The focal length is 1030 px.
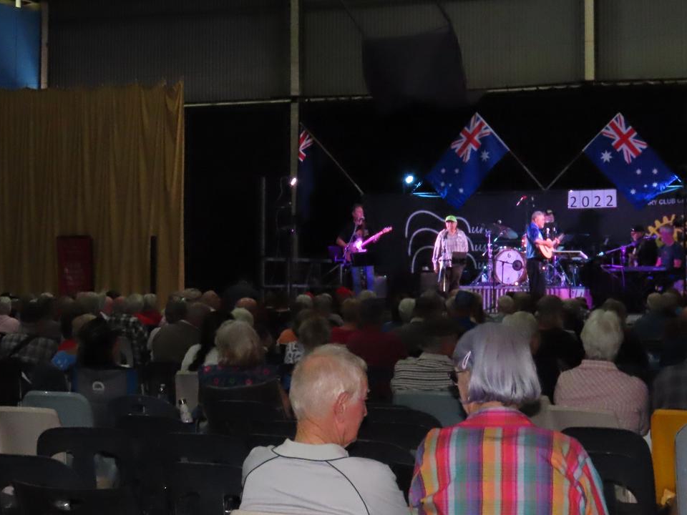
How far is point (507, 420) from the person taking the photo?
8.12 ft

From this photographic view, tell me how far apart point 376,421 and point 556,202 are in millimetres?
12316

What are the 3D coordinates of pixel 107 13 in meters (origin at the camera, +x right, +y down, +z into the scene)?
(-4.22, -4.38, 18.56)

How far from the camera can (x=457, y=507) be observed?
8.00 feet

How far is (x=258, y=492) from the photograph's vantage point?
2716 mm

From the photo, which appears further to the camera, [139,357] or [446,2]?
[446,2]

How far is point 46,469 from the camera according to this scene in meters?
3.45

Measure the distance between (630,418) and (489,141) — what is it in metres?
11.8

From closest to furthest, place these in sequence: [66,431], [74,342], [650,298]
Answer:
[66,431] → [74,342] → [650,298]

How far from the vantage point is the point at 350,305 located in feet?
24.1

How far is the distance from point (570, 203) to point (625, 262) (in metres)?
1.41

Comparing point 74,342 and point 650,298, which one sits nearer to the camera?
point 74,342

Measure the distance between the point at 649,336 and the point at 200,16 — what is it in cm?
1186

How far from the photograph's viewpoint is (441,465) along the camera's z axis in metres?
2.47

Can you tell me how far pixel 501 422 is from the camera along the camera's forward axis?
2473 millimetres

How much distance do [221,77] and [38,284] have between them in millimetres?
4650

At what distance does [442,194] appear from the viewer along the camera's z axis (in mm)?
16642

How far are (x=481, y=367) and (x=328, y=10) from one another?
1548 centimetres

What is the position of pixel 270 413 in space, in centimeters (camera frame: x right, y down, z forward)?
(-35, 76, 498)

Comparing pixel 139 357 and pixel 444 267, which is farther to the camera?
pixel 444 267

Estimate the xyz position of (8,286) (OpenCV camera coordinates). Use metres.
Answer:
(-5.41, 0.47, 16.80)

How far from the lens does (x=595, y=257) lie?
603 inches

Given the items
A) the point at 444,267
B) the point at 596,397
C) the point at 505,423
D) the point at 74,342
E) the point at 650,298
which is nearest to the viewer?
the point at 505,423
